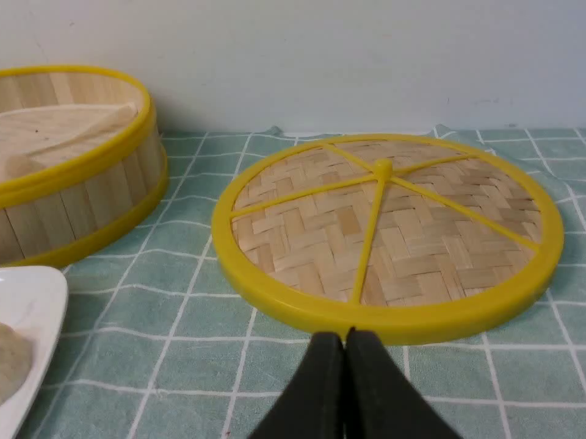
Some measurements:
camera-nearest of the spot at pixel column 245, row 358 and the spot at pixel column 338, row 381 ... spot at pixel column 338, row 381
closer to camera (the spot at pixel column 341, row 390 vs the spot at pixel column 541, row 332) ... spot at pixel column 341, row 390
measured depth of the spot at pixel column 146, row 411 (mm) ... 296
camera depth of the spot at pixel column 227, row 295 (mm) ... 368
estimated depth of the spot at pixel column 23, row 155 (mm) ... 475
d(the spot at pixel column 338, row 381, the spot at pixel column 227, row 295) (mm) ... 282
